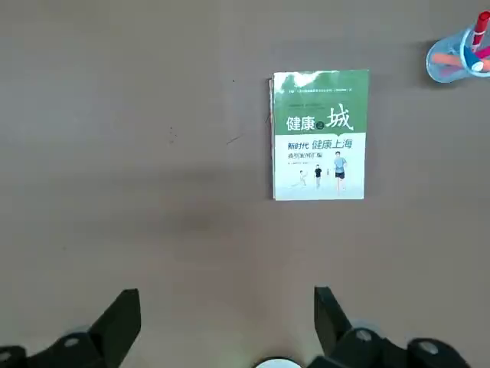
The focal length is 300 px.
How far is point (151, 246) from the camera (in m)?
0.654
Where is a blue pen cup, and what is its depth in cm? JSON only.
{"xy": [442, 73], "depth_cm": 55.2}
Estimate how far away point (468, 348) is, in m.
0.687
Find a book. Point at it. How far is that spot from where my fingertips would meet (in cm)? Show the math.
Where the fingertips would meet: pixel (229, 289), depth: about 15.6 cm
Book: pixel (318, 107), depth: about 54.8 cm
Forward = object depth - fingertip depth = 54.8 - 15.6 = 39.2 cm
Right of the fingertips: about 14.3 cm
Down from the fingertips: about -19.8 cm
Straight-line distance = sqrt(forward^2 + right^2 + down^2) = sqrt(39.2^2 + 14.3^2 + (-19.8)^2) = 46.2 cm
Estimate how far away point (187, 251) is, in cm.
65.4
